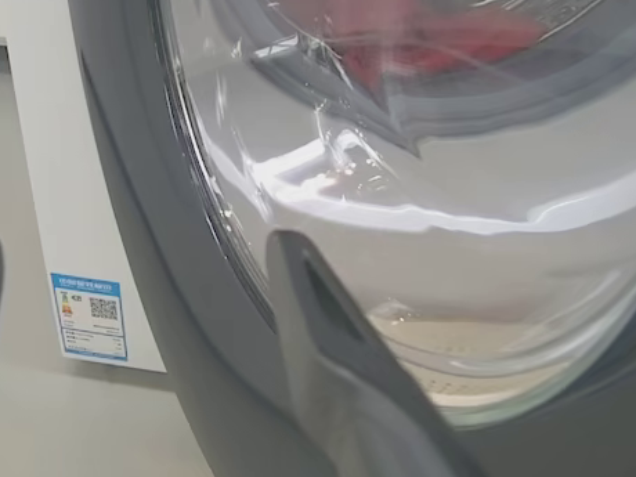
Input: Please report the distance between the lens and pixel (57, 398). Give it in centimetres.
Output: Estimated at 55.5 cm.
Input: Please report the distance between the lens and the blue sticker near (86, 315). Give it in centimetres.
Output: Estimated at 55.7 cm.
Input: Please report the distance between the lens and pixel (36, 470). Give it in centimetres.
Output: Estimated at 50.5 cm.
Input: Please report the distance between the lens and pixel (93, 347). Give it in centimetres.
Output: Estimated at 58.0 cm.
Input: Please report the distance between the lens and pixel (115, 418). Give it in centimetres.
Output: Estimated at 56.2 cm.
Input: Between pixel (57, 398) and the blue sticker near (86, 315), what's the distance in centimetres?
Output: That's roughly 7.6 cm.
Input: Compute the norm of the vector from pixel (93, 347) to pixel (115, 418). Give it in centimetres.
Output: ~6.3 cm
